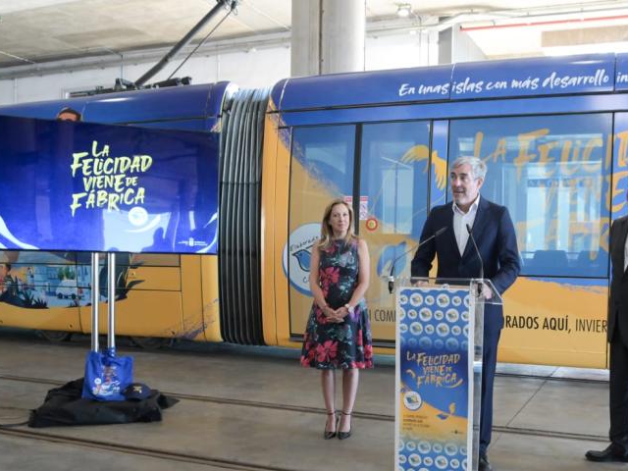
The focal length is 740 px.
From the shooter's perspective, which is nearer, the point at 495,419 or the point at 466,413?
the point at 466,413

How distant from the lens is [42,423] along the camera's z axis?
18.0 ft

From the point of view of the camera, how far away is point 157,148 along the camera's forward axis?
18.2 ft

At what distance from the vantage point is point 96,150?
559 centimetres

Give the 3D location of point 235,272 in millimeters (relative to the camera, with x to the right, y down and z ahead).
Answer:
(-839, 393, 7924)

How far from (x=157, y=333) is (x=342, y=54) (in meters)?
5.24

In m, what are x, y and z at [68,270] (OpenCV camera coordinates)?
(-2.88, 0.41, 8.85)

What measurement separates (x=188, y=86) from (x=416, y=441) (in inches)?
226

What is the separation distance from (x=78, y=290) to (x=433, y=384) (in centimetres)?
607

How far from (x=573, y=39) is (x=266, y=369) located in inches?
518

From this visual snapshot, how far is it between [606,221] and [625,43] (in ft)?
40.6

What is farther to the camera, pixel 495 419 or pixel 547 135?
pixel 547 135

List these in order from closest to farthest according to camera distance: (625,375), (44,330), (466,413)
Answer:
1. (466,413)
2. (625,375)
3. (44,330)

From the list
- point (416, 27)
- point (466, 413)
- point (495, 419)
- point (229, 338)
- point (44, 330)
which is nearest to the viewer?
point (466, 413)

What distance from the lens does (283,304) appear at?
7.66 m

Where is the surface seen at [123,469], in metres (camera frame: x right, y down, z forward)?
(-1.14, 1.41, 4.51)

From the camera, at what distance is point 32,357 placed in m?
8.49

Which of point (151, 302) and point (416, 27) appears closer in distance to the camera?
point (151, 302)

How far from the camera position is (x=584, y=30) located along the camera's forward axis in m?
17.1

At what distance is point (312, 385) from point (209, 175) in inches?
95.0

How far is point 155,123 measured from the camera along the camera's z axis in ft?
27.6

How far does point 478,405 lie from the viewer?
376cm

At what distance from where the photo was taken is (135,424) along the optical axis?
5.58 m
